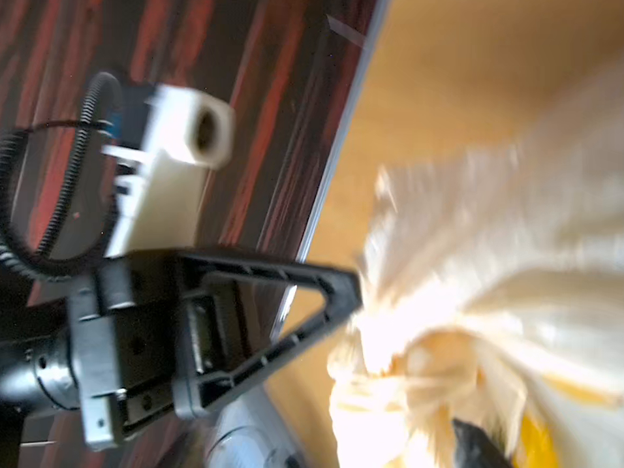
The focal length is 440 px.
Work out how far the spot at pixel (222, 343) is from the camera's viewpoint. Report lengths in mm.
Answer:
Its depth is about 186 mm.
How far does the camera sit from the spot at pixel (320, 179) (mm)?
Answer:
763 mm or so.
Identify the one closer to the camera: the spot at pixel (266, 103) or the spot at pixel (523, 348).
Answer:
It's the spot at pixel (523, 348).
Next, the distance between the spot at pixel (436, 299) and the spot at pixel (152, 160). Report lengths in mm.
Answer:
That's roughly 132 mm.
